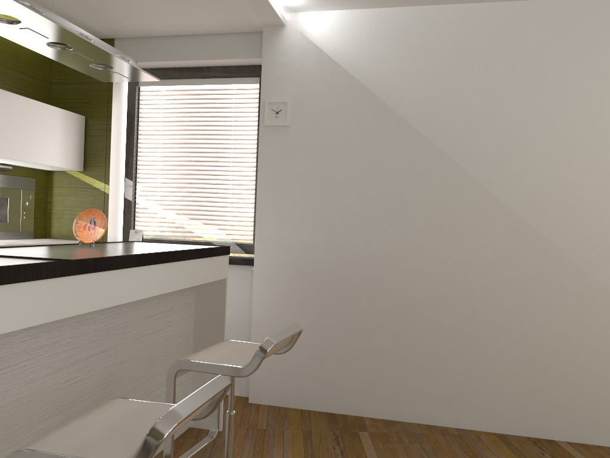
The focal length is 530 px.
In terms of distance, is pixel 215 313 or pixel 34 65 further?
pixel 34 65

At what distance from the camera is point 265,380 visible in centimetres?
373

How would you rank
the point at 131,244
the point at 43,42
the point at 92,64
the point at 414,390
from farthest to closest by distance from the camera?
the point at 414,390
the point at 131,244
the point at 92,64
the point at 43,42

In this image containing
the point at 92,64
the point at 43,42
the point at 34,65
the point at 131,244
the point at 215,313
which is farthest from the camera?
the point at 34,65

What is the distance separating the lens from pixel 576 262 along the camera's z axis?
10.7 ft

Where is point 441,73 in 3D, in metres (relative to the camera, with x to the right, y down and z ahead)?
(0.89, -1.02, 3.45)

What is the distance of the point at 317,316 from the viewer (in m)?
3.64

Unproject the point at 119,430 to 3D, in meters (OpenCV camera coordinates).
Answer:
(-0.48, 0.52, 1.36)

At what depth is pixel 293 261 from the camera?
368cm

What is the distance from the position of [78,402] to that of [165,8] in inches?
99.3

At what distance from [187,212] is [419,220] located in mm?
1837

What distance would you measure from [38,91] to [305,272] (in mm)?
2533

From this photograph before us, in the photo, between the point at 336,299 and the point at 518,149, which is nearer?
the point at 518,149

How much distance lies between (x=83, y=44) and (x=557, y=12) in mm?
2793

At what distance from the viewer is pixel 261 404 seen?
3732 millimetres

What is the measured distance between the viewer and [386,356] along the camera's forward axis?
354cm

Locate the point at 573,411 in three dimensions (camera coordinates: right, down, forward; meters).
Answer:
(1.67, 1.13, 3.28)

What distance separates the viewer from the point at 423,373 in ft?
11.4

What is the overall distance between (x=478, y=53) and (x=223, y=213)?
216cm

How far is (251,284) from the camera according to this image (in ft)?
12.7

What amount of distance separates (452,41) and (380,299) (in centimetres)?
175

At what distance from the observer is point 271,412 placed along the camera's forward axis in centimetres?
359

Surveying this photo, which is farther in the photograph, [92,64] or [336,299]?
[336,299]
